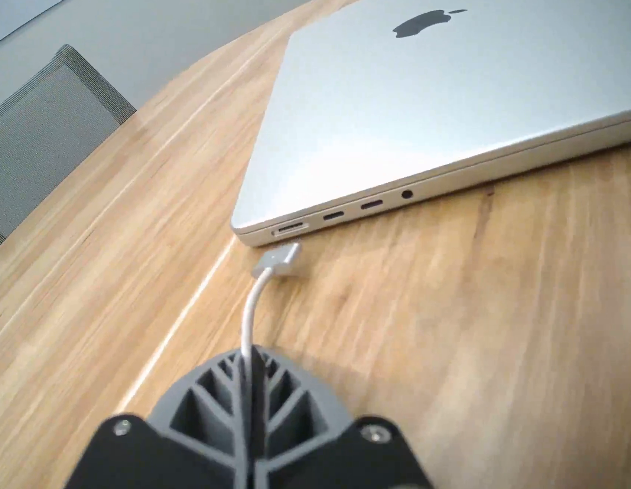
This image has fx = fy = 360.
**Question:** Distance of pixel 395,5 from camera < 12cm?
A) No
B) Yes
**Answer:** A

**Question:** I'd like the distance from the camera to pixel 45,400.
A) 15cm
B) 27cm
C) 8cm
D) 5cm
**Answer:** A

**Question:** I want to know how far pixel 166,102 is from the camera.
A) 53cm
B) 27cm
**Answer:** A

**Question:** Is pixel 207,173 at less than 40cm from the camera?
A) Yes
B) No
**Answer:** A

